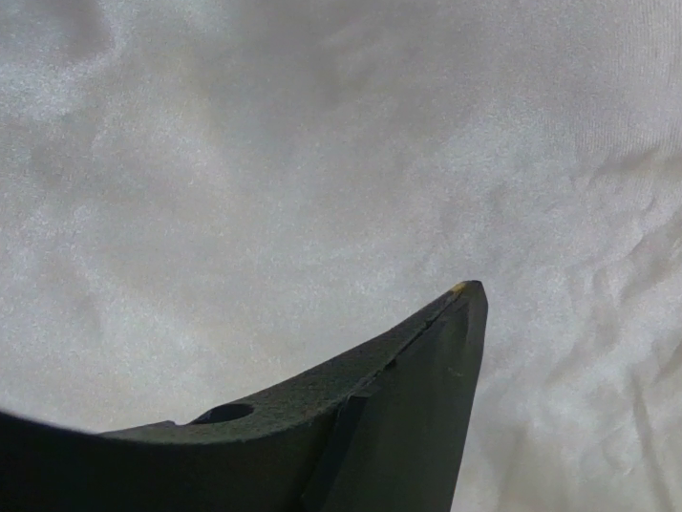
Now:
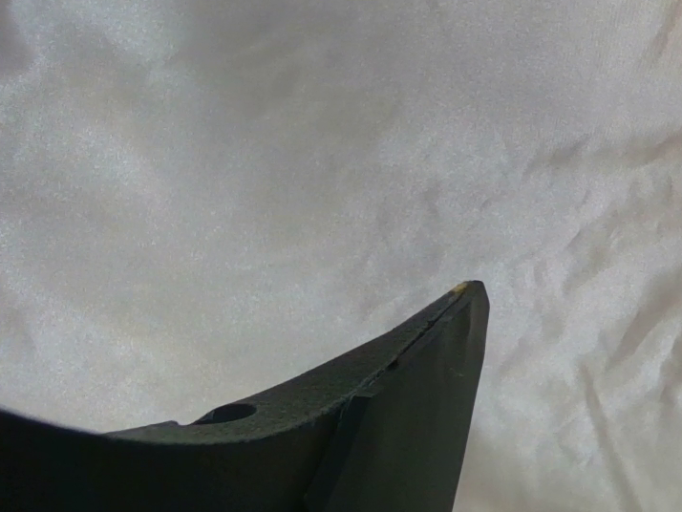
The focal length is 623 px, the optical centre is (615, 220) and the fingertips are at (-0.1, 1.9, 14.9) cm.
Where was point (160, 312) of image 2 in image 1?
[225, 304]
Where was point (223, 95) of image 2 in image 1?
[298, 86]
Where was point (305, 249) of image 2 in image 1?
[368, 246]
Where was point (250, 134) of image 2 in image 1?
[322, 127]
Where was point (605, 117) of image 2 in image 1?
[679, 123]
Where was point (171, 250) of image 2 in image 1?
[238, 241]
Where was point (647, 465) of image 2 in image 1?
out of view
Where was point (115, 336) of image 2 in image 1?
[179, 326]
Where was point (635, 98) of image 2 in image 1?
out of view
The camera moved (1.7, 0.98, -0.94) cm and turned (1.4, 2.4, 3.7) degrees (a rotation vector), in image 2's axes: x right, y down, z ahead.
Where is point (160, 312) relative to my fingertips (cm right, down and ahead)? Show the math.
Match in image 1: (225, 304)
Lens distortion: small
Without the rotation = (225, 304) rotated by (-1.4, -2.4, -3.7) degrees = (193, 349)
Shift in y = 349 - 312 = 37 px
Pixels from centre = 349 - 220 = 129 px
Depth = (focal length * move down - pixels from centre * move ahead) / shift = (623 * 0.98 - 129 * (-0.94)) / 37 = (610.54 - (-121.26)) / 37 = 731.8 / 37 = 19.8 cm
Right of the camera: about -14.7 cm
Down from the camera: about 3.0 cm
From the fingertips = (right, down, depth) - fingertips = (-14.7, 3.0, 19.8) - (-0.1, 1.9, 14.9) = (-14.6, 1.1, 4.9) cm
Is that point where the fingertips would close? no
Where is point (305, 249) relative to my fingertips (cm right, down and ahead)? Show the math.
Match in image 1: (368, 246)
Lens distortion: small
Without the rotation = (368, 246) rotated by (-1.4, -2.4, -3.7) degrees = (340, 279)
Shift in x = 340 - 305 = 35 px
Pixels from centre = 340 - 615 = -275 px
Depth = (focal length * move right - pixels from centre * move ahead) / shift = (623 * 1.7 - (-275) * (-0.94)) / 35 = (1059.1 - 258.5) / 35 = 800.6 / 35 = 22.9 cm
Right of the camera = (x - centre x) * depth / focal length = (305 - 615) * 22.9 / 623 = -11.4 cm
Down from the camera = (y - centre y) * depth / focal length = (249 - 220) * 22.9 / 623 = 1.1 cm
From the fingertips = (right, down, depth) - fingertips = (-11.4, 1.1, 22.9) - (-0.1, 1.9, 14.9) = (-11.3, -0.8, 8.0) cm
Is that point where the fingertips would close? no
